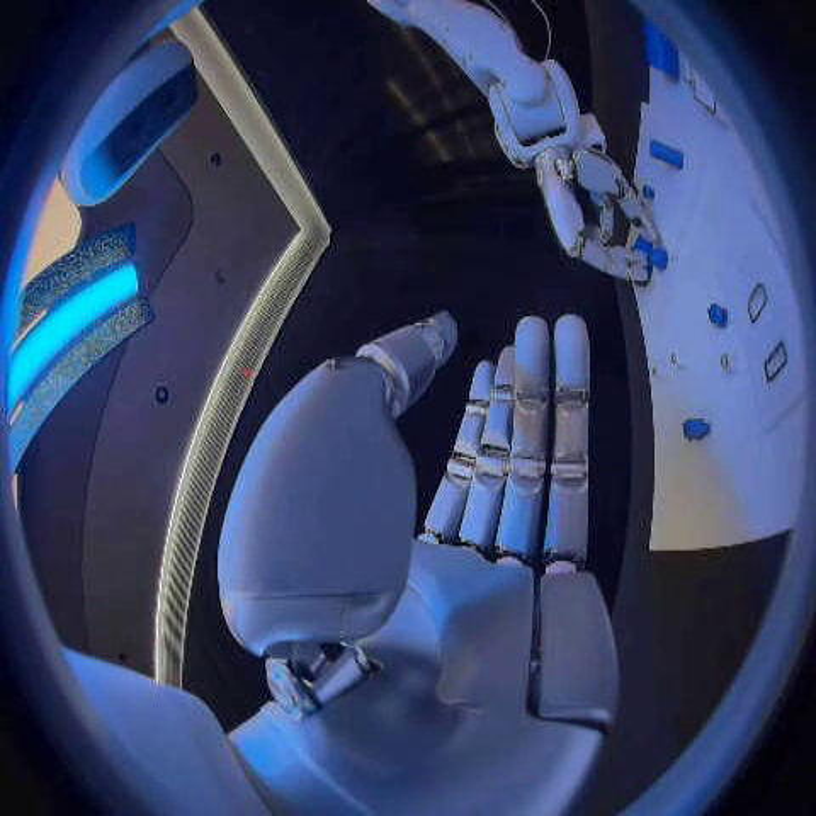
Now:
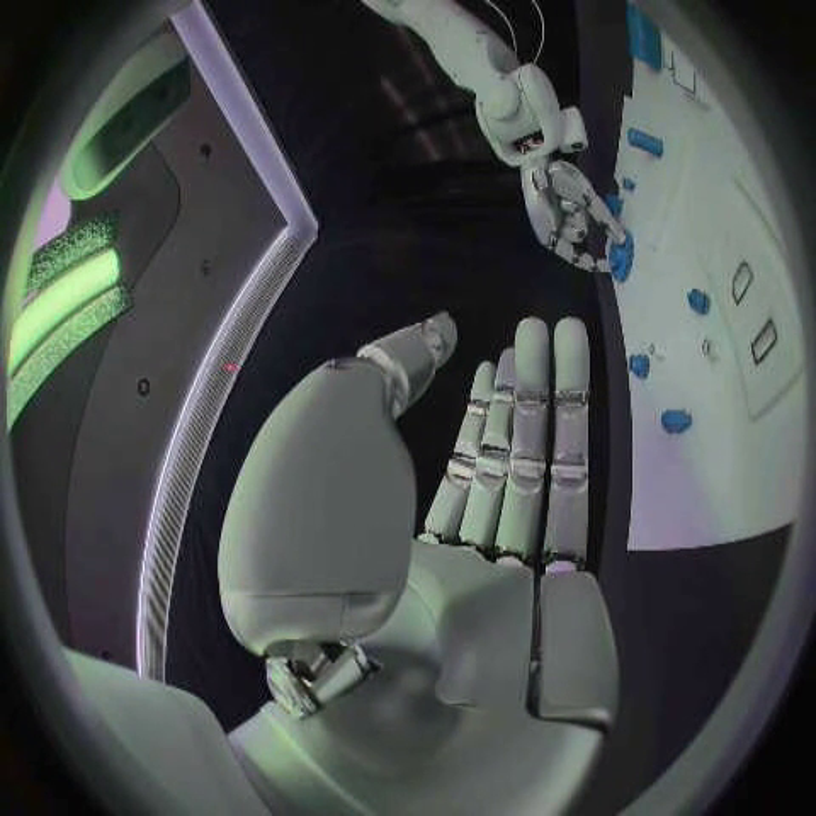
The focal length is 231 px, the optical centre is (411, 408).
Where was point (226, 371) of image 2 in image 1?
[243, 376]
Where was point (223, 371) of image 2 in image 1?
[240, 377]
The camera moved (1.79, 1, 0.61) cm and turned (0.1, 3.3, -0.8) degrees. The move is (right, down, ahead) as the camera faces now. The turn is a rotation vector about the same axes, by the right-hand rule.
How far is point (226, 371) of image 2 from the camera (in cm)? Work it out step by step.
In image 1: (243, 376)
Lens distortion: too large to triangulate
Depth ≈ 105.0 cm
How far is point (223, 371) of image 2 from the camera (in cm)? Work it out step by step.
In image 1: (240, 377)
Lens distortion: too large to triangulate
Depth ≈ 103.5 cm
